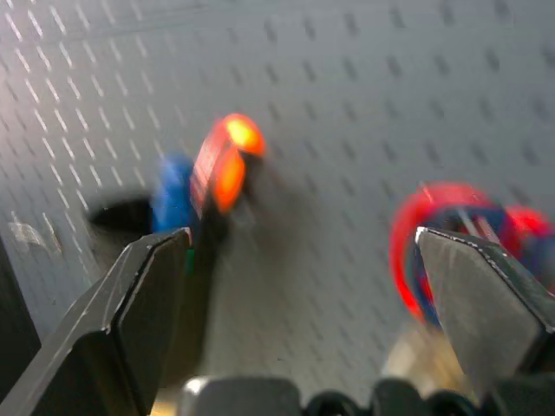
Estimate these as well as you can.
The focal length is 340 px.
Tell me the distance between the surface at (369, 101) and the surface at (307, 88). about 4.1 cm
The surface at (307, 88) is less than 51 cm from camera, true? Write 1 for yes and 0 for no. 1
distance from camera to the surface at (369, 101)? about 21.1 cm
Which one's further back, the surface at (89, 48) or the surface at (248, 27)? the surface at (89, 48)
Say the depth of the surface at (172, 269). about 8.9 cm
Need to know the nearer one: the surface at (49, 300) or the surface at (385, 308). the surface at (385, 308)
For the log: distance between the surface at (49, 300) and the surface at (172, 269)? about 46.9 cm
